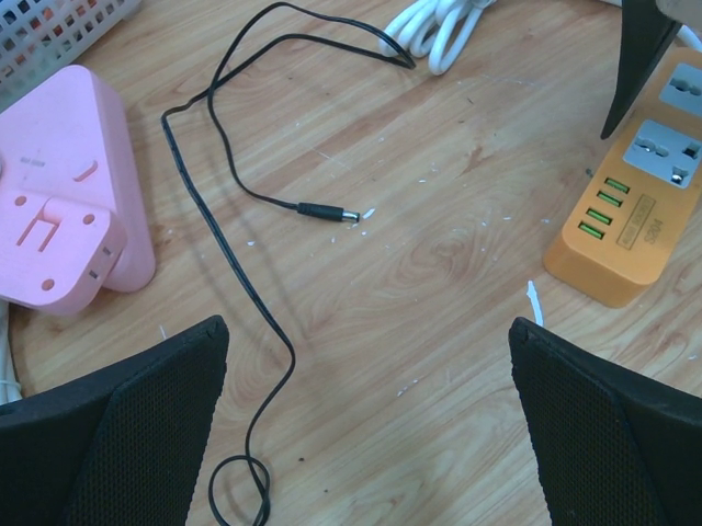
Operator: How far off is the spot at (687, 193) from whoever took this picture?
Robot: Maybe 228 millimeters.
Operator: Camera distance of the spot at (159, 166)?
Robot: 307 millimeters, roughly.
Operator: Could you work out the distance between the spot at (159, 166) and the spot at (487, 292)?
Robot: About 217 millimeters, straight-line.
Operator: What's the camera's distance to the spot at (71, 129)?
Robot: It's roughly 269 millimeters from the lens.
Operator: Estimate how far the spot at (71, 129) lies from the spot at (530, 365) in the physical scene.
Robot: Looks like 270 millimeters.
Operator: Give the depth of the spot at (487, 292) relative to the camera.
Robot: Its depth is about 249 millimeters.
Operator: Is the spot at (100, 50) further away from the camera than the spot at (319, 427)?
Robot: yes
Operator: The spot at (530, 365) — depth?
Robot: About 125 millimeters from the camera.
